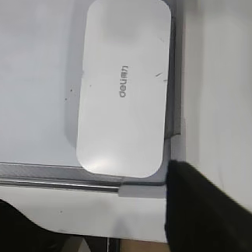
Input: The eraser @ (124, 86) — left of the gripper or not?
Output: No.
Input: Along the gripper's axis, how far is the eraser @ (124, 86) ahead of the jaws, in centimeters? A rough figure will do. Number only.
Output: 15
